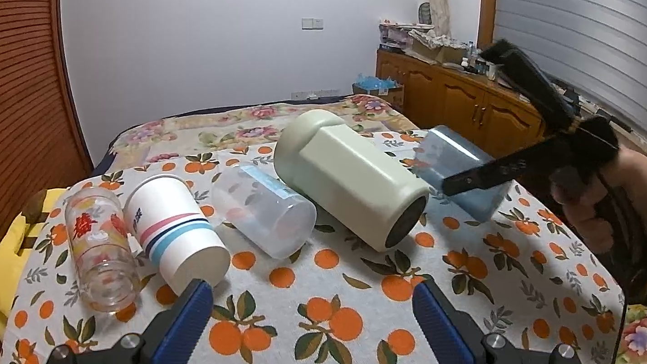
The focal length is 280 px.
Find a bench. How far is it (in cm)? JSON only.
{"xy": [316, 359], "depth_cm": 16.4}
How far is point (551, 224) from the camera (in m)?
0.280
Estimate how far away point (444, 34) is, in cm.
169.8
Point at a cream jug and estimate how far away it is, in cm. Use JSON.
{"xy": [353, 186], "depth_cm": 21.8}
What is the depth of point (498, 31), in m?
1.366
